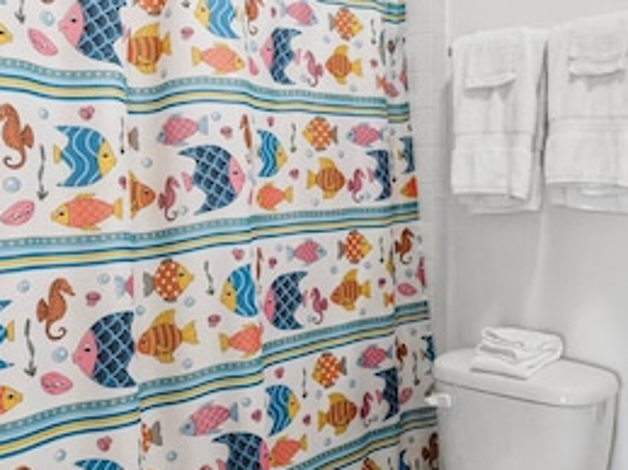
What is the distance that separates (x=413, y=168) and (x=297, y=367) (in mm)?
652

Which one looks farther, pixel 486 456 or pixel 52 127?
pixel 486 456

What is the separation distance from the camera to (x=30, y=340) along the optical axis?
121 centimetres

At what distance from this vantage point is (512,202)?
5.14 ft

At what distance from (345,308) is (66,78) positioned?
851 mm

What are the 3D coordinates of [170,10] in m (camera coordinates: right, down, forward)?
(-0.27, -0.45, 1.35)

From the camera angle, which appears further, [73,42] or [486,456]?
[486,456]

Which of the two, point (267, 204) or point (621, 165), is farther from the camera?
point (267, 204)

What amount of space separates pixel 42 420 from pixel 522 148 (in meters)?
1.09

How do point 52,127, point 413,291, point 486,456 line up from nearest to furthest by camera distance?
point 52,127
point 486,456
point 413,291

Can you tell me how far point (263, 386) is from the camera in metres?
1.49

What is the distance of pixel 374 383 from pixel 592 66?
1.00m

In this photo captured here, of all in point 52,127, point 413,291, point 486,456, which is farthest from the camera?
point 413,291

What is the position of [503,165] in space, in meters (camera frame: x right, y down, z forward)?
(0.47, -0.17, 1.53)

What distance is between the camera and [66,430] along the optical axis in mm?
1253

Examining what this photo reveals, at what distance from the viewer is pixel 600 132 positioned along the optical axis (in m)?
1.36

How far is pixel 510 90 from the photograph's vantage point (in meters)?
1.52

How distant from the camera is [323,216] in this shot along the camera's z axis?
5.55 feet

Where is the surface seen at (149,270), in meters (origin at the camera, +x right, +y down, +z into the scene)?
(-0.30, 0.06, 1.39)

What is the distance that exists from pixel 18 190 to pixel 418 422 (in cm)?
122

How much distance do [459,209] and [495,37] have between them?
50 centimetres

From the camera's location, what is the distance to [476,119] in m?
1.59

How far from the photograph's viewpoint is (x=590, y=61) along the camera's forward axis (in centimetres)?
137
